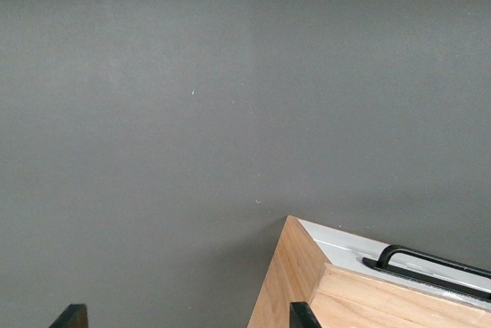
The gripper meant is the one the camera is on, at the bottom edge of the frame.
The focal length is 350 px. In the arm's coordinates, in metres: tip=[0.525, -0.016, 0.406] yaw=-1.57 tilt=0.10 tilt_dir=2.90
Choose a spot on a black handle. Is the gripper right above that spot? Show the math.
Black handle: pixel (380, 264)
Spot straight below the gripper: (211, 186)
Error right in the image ≈ 0.213 m
Error up in the image ≈ -0.077 m
Image right, in the arm's axes = (cos(yaw), sin(yaw)) = (cos(-1.57), sin(-1.57)) = (0.001, -1.000)
Image up, in the arm's axes = (-sin(yaw), cos(yaw)) = (1.000, 0.001)
Move = error right * image right + error up * image up = 0.213 * (0.001, -1.000) + (-0.077) * (1.000, 0.001) = (-0.077, -0.213) m
Target = tip + move = (0.525, -0.016) + (-0.077, -0.213) = (0.448, -0.229) m
Distance to move = sqrt((-0.077)^2 + (-0.213)^2) = 0.226 m
Lined up (within 0.02 m)? 0.226 >= 0.02, so no
